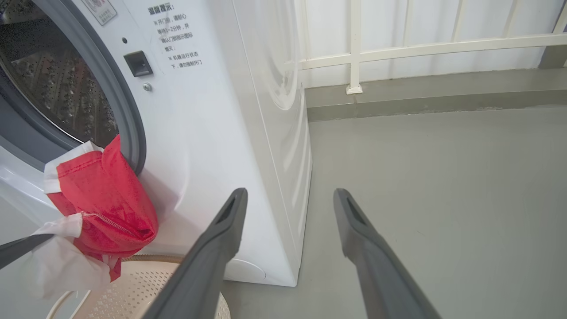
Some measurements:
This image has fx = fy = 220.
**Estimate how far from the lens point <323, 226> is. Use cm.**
60.5 cm

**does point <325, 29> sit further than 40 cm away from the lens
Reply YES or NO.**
YES

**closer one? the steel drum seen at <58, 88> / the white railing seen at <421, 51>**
The steel drum

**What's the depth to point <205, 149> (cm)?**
25.1 cm

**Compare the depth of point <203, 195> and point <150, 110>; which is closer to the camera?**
Point <150, 110>

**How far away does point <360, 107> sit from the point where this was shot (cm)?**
102.2 cm

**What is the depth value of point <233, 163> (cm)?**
25.8 cm

